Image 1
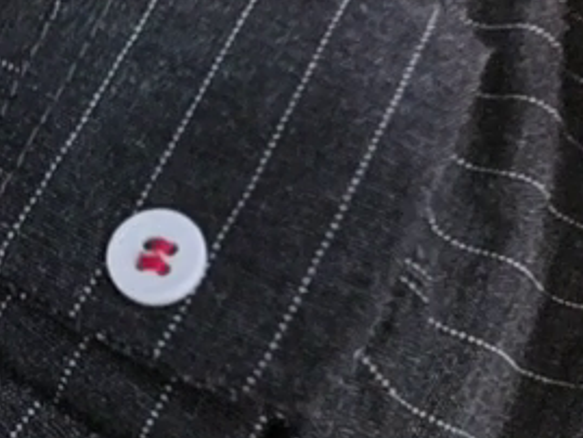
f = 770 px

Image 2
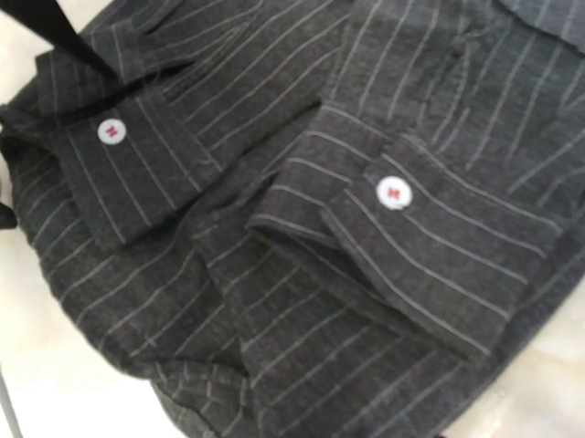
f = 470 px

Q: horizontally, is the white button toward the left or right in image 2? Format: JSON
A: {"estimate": "right"}
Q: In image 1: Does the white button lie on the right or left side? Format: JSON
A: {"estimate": "left"}
